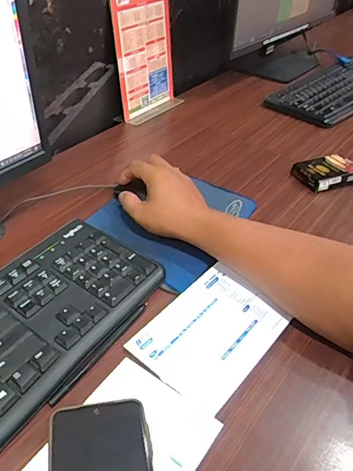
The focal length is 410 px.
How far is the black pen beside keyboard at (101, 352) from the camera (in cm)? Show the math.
Edge pixels: (145, 302), (48, 404)
Physical size ≈ 13.9 cm
Size in the image = √((145 − 48)² + (404 − 302)²) = 141 px
Depth = focal length × physical size ÷ size in the image = 410 × 13.9 ÷ 141 = 40.4 cm
